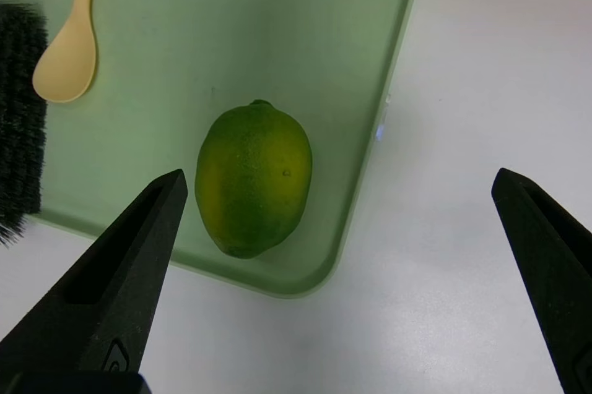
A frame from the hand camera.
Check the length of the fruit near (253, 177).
85 millimetres
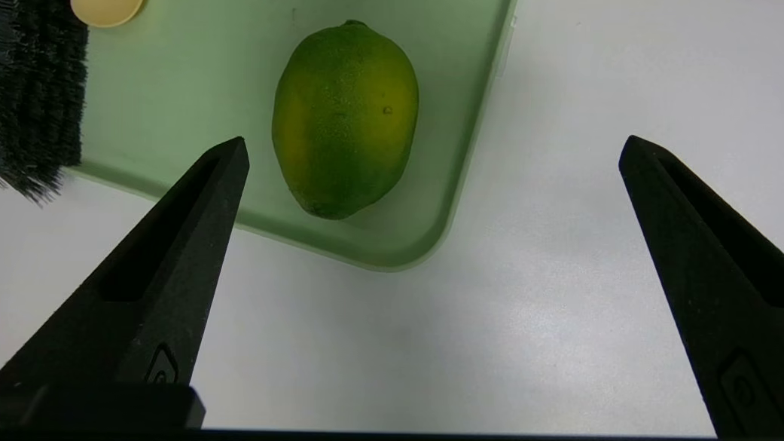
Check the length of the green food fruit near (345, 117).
83 millimetres
